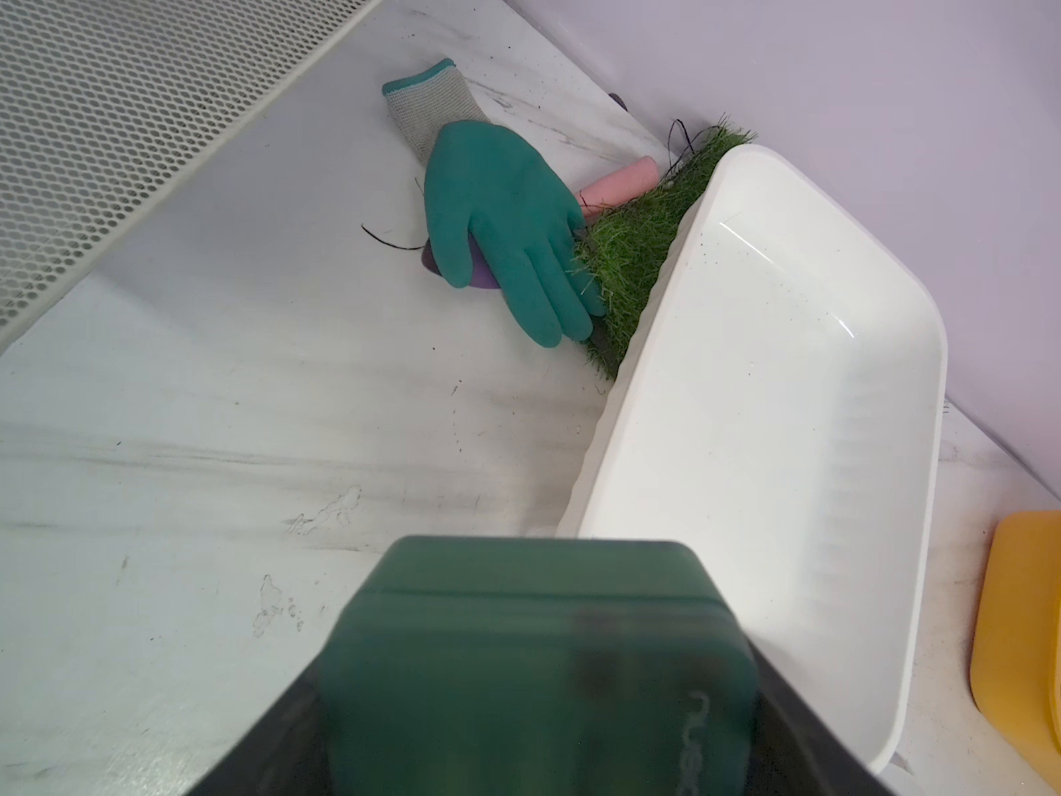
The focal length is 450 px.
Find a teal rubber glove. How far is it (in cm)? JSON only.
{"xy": [497, 197], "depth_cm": 32.3}
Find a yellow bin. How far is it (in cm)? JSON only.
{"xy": [1041, 540], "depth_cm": 44.2}
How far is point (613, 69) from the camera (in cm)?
43.4
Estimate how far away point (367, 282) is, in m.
0.304
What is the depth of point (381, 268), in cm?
30.9
